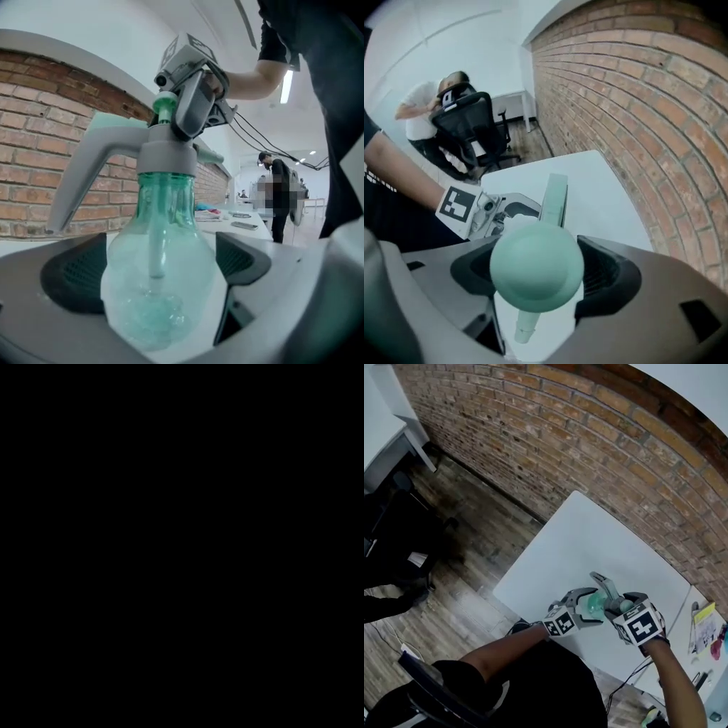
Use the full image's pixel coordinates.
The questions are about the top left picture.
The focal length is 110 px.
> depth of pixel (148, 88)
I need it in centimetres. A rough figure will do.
About 39 cm from the camera.
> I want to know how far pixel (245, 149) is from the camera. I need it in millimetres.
Approximately 3206 mm.
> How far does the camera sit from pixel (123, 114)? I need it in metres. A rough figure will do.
The depth is 0.43 m.
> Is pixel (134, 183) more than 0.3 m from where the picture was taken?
Yep.
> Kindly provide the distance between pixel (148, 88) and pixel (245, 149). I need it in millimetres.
I'd say 3626 mm.
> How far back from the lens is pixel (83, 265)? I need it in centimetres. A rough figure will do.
It's about 4 cm away.
